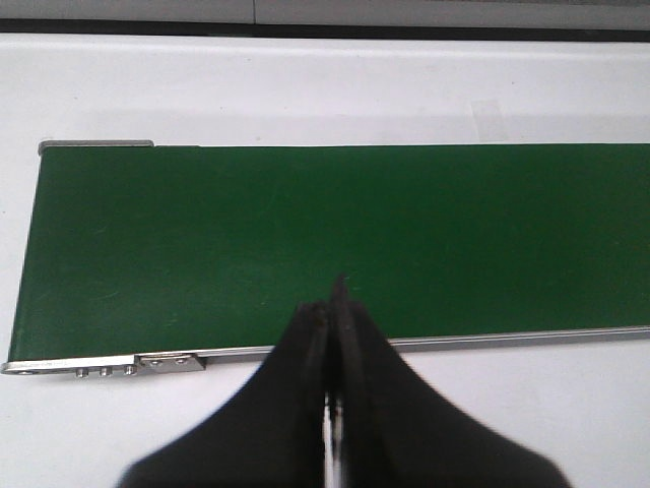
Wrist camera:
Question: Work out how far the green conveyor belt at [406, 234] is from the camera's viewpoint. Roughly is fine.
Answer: Its depth is about 36 cm.

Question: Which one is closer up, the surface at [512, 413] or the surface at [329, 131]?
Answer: It looks like the surface at [512, 413] is nearer.

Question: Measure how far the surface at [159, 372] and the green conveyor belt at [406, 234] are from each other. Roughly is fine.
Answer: I get 21 cm.

